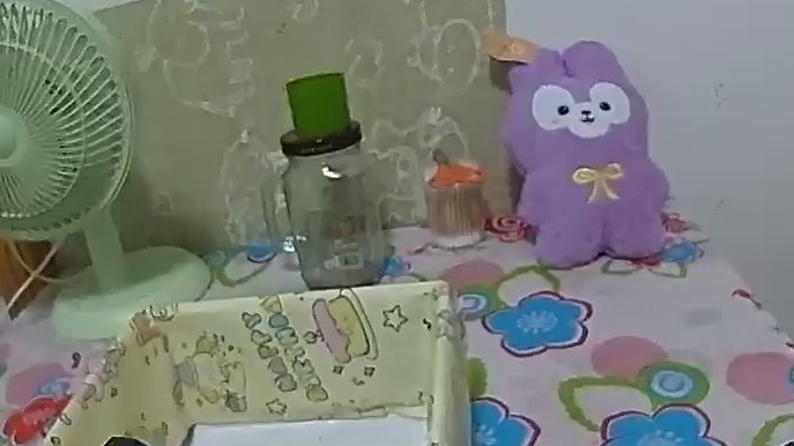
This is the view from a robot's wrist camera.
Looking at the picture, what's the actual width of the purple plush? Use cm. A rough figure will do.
12
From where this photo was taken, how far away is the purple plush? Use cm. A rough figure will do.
63
